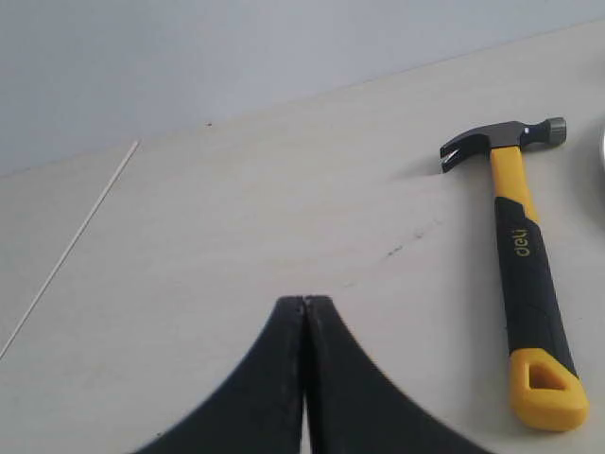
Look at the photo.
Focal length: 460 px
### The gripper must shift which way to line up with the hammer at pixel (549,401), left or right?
right

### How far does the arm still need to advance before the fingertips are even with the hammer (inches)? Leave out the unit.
3.3

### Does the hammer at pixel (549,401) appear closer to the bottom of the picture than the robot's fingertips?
yes

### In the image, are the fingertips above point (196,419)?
yes

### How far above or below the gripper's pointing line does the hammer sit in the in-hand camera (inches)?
down 4.0

